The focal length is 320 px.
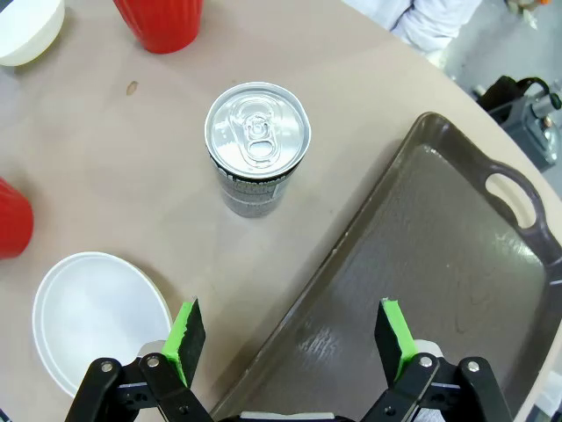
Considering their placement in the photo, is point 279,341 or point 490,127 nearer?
point 279,341

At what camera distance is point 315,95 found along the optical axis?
278 millimetres

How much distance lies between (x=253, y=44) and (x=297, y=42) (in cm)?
4.4

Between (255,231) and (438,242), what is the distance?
164mm

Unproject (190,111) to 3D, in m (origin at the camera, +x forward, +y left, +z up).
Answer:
(0.262, 0.083, 0.094)

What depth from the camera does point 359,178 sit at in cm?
27.0

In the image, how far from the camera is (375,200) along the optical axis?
0.26 m

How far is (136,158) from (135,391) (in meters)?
0.21

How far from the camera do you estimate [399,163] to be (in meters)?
0.27

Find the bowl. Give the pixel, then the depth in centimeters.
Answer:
(97,316), 22.0 centimeters

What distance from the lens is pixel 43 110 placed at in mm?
244

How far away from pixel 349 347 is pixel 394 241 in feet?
0.32

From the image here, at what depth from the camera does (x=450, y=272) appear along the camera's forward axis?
0.865 ft

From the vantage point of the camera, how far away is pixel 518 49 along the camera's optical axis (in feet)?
3.83

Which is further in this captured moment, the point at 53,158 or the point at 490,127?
the point at 490,127

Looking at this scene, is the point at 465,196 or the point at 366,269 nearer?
the point at 366,269

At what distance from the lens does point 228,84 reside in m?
0.27

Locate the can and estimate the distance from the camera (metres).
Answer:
(257,146), 0.145 metres

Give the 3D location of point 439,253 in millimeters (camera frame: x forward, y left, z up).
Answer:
(265, -140, -32)
